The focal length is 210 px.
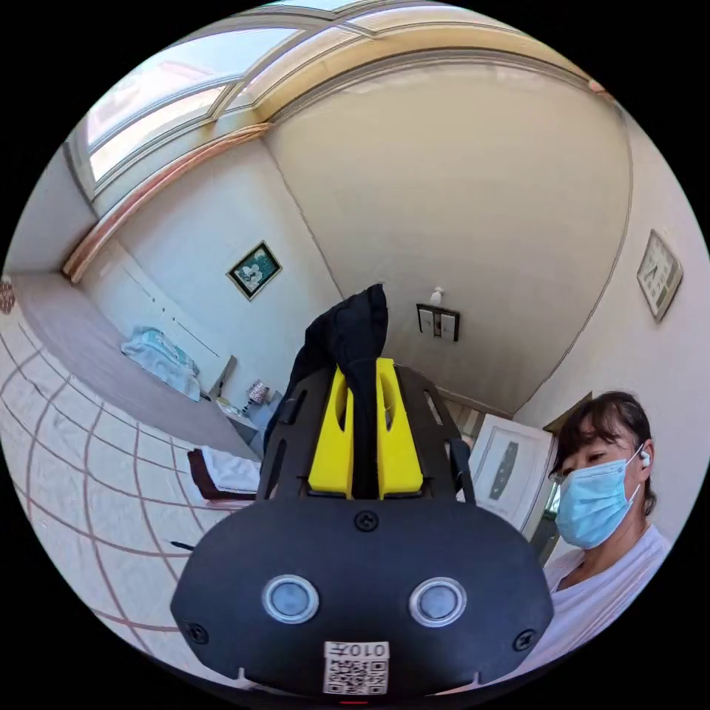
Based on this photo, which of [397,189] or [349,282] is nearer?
[397,189]

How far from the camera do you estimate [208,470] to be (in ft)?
1.897

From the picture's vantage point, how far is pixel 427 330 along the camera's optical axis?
2.774m

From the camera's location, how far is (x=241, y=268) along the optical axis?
1900 millimetres

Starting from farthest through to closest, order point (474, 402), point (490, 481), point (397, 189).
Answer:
point (474, 402)
point (490, 481)
point (397, 189)

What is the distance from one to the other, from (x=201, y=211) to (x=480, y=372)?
13.429ft

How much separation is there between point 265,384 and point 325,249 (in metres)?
1.928

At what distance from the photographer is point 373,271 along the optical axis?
2456mm

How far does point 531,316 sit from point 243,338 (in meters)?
3.174

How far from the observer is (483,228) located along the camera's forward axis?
1.309m

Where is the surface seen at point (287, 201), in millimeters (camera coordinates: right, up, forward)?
(-843, 1899, 1940)

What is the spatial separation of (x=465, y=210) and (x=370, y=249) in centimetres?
114.7

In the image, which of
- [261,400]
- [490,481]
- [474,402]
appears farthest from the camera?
[474,402]

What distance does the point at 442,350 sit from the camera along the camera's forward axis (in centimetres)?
305.5

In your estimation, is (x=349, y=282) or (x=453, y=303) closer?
(x=453, y=303)

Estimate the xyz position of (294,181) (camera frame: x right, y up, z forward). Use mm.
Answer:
(-713, 2014, 1729)

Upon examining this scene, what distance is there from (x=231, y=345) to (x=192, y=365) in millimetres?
559

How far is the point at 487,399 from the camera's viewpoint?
11.254 ft

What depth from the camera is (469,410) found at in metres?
3.734

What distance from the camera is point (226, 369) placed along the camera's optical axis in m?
2.108

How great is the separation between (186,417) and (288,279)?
199.6cm

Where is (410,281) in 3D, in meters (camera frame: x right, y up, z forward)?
(0.607, 0.934, 2.260)

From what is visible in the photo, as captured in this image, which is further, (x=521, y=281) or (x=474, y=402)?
(x=474, y=402)
